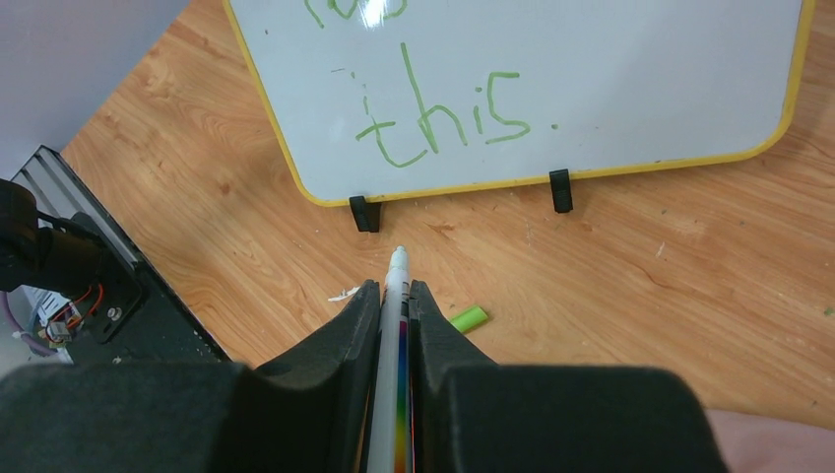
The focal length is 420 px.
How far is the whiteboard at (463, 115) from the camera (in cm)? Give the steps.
Real span ≈ 35.1 cm
Opposite edges: (270, 115), (791, 115)
Apparent span = 791 − 270 = 521 px
Distance from the camera = focal length × real span / apparent span = 420 × 35.1 / 521 = 28.3 cm
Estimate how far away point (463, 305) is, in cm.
32.4
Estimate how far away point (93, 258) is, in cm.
45.7
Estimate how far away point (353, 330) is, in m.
0.097
